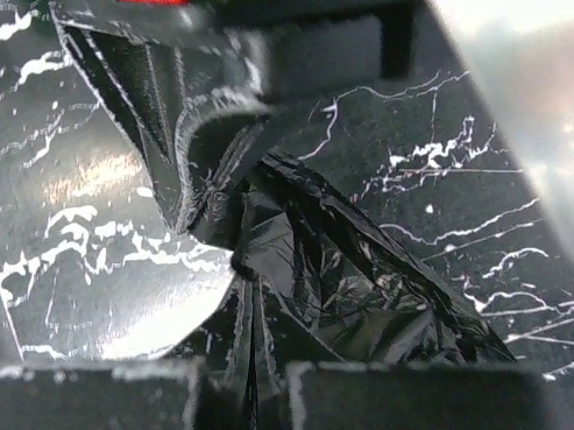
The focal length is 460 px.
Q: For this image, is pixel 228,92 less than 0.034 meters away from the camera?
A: no
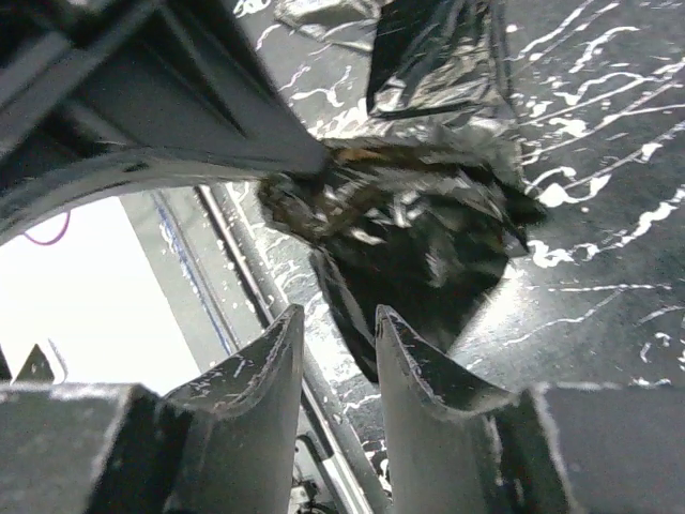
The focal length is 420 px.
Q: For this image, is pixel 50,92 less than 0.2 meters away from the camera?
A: yes
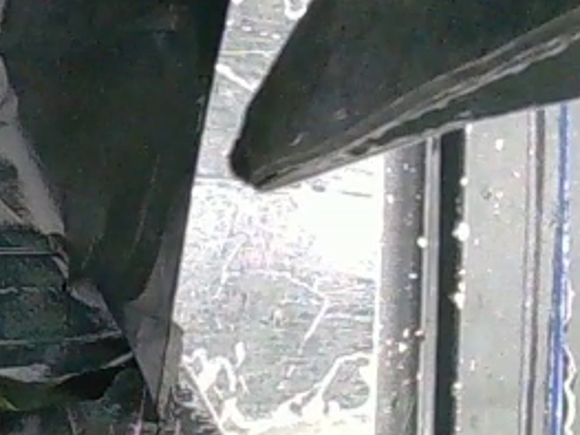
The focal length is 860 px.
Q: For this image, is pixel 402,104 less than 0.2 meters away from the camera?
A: yes
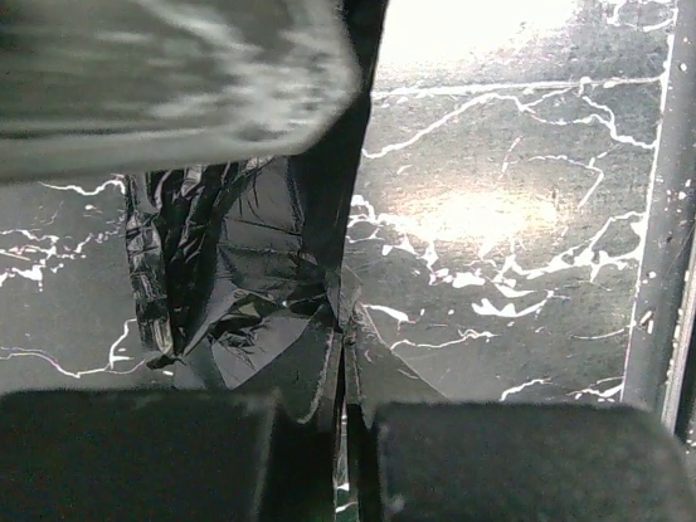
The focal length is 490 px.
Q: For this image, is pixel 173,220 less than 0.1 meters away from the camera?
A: no
